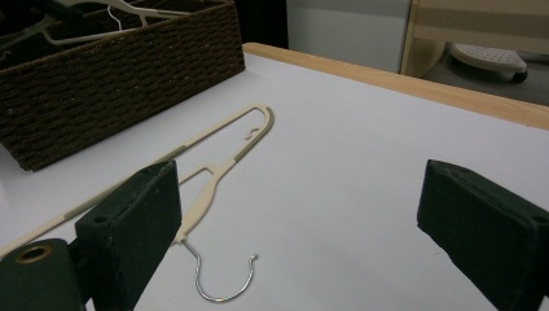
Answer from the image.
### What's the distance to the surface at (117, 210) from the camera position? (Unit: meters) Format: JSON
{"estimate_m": 0.065}

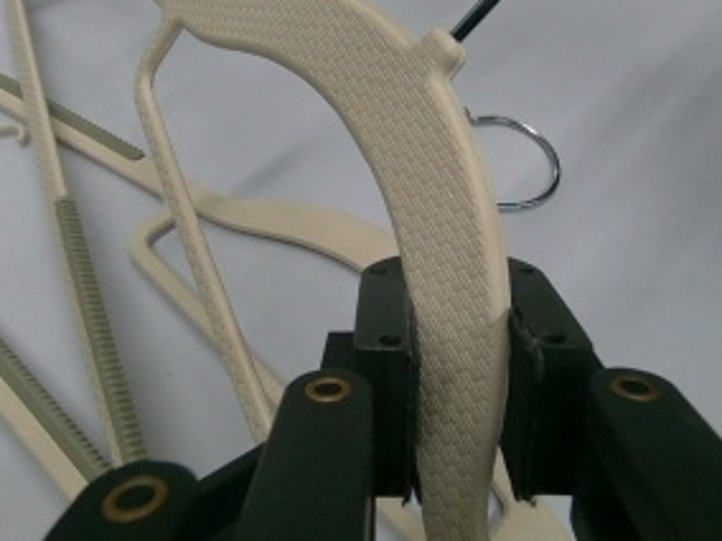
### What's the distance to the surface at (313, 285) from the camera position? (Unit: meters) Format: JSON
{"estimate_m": 0.189}

